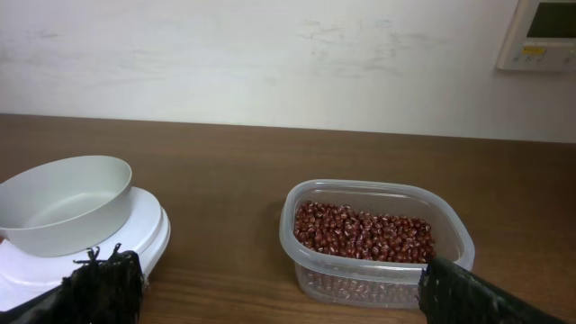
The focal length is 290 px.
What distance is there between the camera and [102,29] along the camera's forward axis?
0.565 metres

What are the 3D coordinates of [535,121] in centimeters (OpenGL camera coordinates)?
(49.1, 8.0, -57.0)

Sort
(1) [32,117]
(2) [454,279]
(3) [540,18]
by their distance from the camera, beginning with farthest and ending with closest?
(1) [32,117], (3) [540,18], (2) [454,279]

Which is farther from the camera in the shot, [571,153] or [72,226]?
[571,153]

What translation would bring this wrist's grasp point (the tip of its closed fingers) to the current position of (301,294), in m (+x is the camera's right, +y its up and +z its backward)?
(0.016, -0.092, -0.183)

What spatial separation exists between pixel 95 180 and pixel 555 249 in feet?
1.750

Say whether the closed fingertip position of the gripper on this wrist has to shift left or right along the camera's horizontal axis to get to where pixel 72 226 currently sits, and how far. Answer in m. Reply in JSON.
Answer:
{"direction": "left", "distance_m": 0.176}

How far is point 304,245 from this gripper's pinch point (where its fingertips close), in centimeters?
16.4

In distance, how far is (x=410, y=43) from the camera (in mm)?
525

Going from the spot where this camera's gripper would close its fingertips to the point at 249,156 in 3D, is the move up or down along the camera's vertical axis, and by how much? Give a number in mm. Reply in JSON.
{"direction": "up", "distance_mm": 44}

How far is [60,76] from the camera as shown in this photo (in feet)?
2.032

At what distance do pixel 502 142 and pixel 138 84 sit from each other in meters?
0.761

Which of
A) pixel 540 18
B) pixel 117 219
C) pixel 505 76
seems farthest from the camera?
pixel 505 76

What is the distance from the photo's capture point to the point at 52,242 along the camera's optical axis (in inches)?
9.48

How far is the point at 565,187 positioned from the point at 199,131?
2.090 ft

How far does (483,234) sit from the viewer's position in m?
0.354

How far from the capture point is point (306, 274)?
246 millimetres

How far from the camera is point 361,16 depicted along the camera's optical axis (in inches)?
20.18

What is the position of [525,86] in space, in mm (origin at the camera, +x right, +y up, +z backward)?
(447, 139, -539)

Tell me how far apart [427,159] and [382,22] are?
0.255 m

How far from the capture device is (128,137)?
575mm

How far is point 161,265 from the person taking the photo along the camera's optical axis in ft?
1.001

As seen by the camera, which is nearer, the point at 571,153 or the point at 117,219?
the point at 117,219

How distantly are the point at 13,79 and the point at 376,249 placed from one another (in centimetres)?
81.3

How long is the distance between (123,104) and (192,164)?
282 mm

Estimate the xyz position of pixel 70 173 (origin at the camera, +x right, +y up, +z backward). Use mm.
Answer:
(-238, -13, -320)

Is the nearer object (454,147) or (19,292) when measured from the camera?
(19,292)
